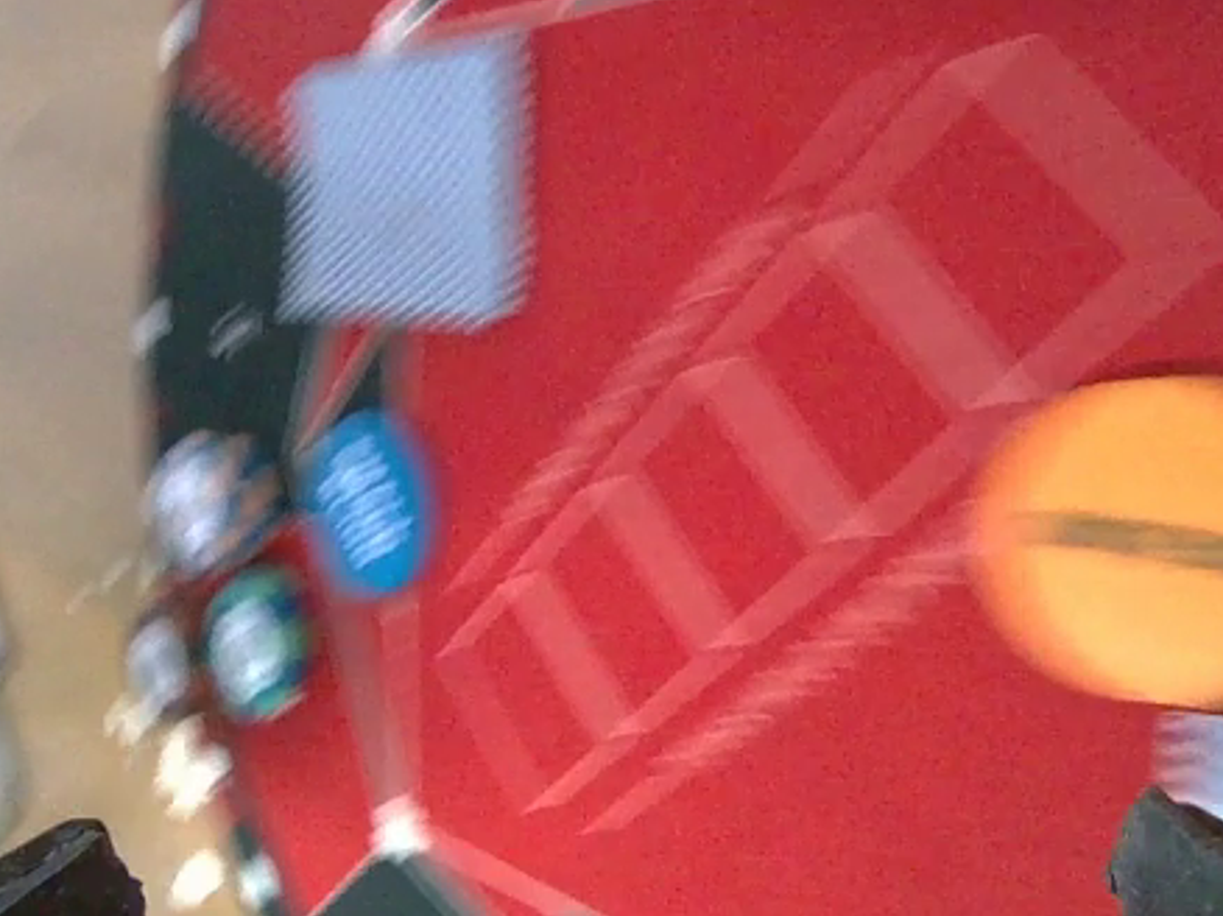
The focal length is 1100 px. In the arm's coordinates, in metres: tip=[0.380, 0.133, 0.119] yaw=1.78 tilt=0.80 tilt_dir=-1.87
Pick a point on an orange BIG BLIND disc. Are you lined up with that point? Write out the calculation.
Orange BIG BLIND disc: at (1182, 532)
Going straight down, the gripper lands at: (1062, 655)
Error right in the picture ≈ 0.017 m
Error up in the picture ≈ 0.021 m
Picture right, in the arm's axes = (cos(yaw), sin(yaw)) = (cos(1.78), sin(1.78)) = (-0.208, 0.978)
Picture up, in the arm's axes = (-sin(yaw), cos(yaw)) = (-0.978, -0.208)
Move = error right × picture right + error up × picture up = 0.017 × (-0.208, 0.978) + 0.021 × (-0.978, -0.208) = (-0.024, 0.012) m
Target = tip + move = (0.380, 0.133) + (-0.024, 0.012) = (0.356, 0.145) m
Distance to move = √((-0.024)² + 0.012²) = 0.027 m
Lined up (within 0.02 m)? 0.027 ≥ 0.02, so no
